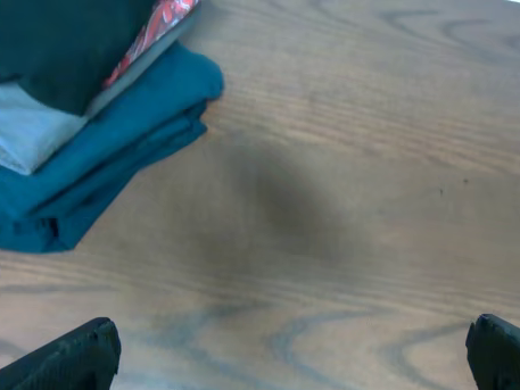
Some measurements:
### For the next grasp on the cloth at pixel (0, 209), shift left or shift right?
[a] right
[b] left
b

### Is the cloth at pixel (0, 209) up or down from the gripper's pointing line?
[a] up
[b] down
b

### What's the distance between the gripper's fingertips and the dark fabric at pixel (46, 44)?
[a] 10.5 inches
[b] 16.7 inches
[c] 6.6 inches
a

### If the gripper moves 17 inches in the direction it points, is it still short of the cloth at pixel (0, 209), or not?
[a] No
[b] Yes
a

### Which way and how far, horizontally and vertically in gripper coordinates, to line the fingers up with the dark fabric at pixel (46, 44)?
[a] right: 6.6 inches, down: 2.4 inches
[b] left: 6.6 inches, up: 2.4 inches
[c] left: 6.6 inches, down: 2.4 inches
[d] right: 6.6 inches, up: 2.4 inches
b

